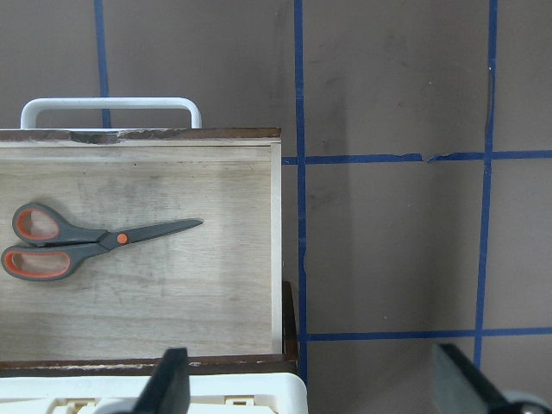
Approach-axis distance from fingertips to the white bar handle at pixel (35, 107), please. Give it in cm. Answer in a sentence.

The along-axis distance from the fingertips to the white bar handle at pixel (35, 107) works out to 22.2 cm.

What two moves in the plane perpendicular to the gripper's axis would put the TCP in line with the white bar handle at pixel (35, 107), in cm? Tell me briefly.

Move 23.7 cm to the left and 13.1 cm up.

